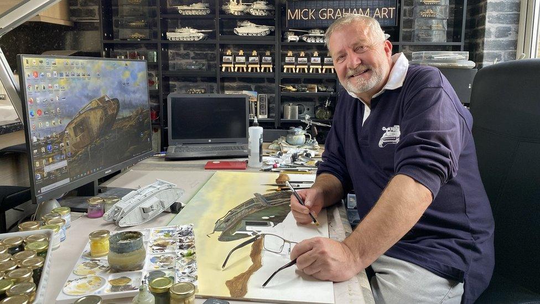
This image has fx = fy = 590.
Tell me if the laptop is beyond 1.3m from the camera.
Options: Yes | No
Yes

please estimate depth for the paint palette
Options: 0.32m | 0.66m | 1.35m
1.35m

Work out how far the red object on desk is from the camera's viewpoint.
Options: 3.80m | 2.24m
2.24m

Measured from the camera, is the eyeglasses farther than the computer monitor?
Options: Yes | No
No

